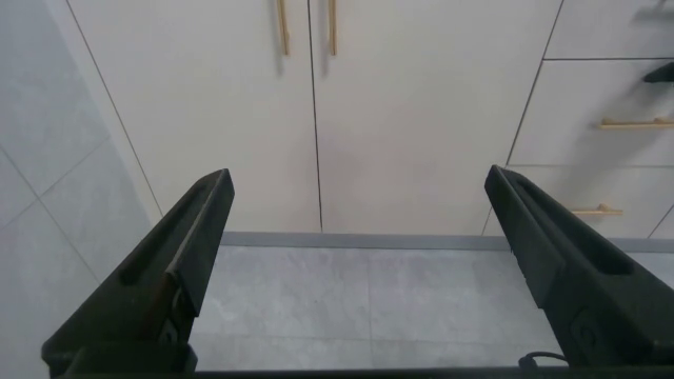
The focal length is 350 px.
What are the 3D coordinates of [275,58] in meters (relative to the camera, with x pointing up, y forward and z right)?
(0.242, 0.619, -0.107)

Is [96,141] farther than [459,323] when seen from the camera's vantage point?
No

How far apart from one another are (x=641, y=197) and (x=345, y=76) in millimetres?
768

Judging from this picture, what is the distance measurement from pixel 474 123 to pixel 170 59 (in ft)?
1.944

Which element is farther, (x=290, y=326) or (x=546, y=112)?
(x=290, y=326)

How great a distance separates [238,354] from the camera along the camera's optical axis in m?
0.778

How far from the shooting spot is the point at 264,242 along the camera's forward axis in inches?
39.88

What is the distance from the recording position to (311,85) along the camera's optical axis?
0.651 metres

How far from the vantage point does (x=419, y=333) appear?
813 millimetres

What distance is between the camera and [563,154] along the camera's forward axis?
2.392ft

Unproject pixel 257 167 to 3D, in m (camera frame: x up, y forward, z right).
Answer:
(0.056, 0.779, -0.174)

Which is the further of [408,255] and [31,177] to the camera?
[408,255]

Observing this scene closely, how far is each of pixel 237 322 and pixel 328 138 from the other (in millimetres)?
501

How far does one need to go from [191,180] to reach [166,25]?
1.123ft

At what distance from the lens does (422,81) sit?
63.5 cm

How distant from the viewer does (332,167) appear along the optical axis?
0.772m

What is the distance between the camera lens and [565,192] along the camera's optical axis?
798mm
